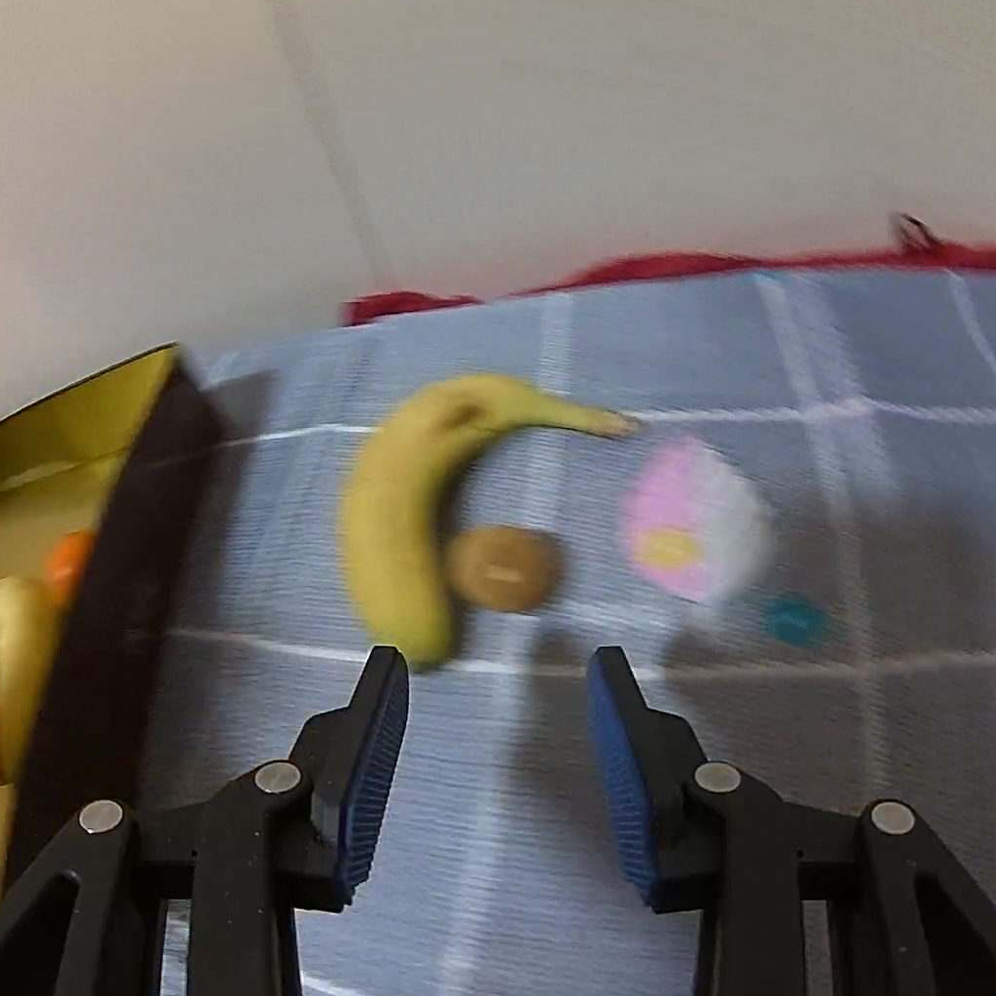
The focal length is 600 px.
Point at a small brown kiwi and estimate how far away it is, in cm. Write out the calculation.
Location: (499, 566)
Edge pixels: (445, 568), (559, 568)
Size in pixels = 559 - 445 = 114 px
Actual size ≈ 3.5 cm
Distance = focal length · actual size / size in pixels = 600 · 3.5 / 114 = 18.4 cm
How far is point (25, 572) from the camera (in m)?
0.263
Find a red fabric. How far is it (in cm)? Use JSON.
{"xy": [930, 251], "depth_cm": 24.3}
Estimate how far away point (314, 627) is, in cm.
19.9
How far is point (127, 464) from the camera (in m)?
0.205
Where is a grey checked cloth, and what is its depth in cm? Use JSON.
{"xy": [919, 411], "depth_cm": 19.5}
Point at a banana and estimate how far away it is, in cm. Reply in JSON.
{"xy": [407, 464], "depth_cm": 20.5}
